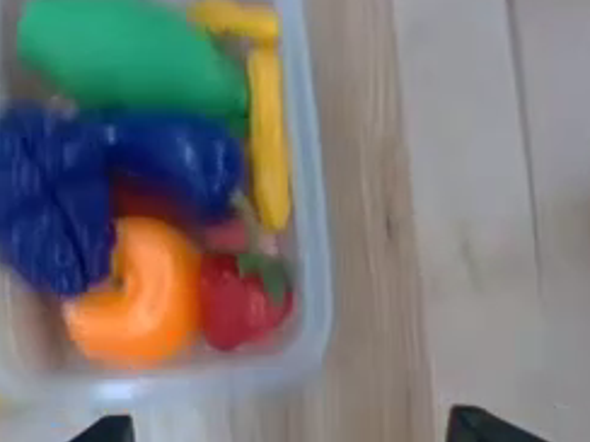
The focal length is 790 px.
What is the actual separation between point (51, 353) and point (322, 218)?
0.345 feet

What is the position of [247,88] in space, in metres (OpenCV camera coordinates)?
(-0.018, -0.047, 0.289)

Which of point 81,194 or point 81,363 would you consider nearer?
point 81,194

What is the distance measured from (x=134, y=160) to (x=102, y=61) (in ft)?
0.14

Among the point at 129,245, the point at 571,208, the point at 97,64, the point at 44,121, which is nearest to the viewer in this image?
the point at 44,121

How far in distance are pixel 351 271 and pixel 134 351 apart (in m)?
0.09

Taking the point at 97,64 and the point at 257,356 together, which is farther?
the point at 97,64

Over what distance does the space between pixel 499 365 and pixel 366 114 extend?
11.1 cm

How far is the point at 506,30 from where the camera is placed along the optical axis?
1.081 feet

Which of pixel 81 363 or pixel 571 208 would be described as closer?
pixel 81 363

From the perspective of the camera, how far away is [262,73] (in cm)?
28.4

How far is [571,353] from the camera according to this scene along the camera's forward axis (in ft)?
0.98

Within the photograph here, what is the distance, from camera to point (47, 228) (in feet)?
0.77

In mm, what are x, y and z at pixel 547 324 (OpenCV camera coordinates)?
(94, 40, 302)

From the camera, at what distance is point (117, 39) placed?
0.28m

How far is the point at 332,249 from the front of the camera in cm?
31.1

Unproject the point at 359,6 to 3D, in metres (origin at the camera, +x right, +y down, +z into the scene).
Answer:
(0.025, -0.086, 0.333)

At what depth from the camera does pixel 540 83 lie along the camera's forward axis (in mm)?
324

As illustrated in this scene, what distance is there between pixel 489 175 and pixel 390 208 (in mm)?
40

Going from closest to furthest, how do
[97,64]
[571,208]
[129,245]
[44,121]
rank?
[44,121] → [129,245] → [97,64] → [571,208]

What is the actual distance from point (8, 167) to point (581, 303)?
8.32 inches

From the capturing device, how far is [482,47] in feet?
1.08

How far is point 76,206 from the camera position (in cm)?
23.9
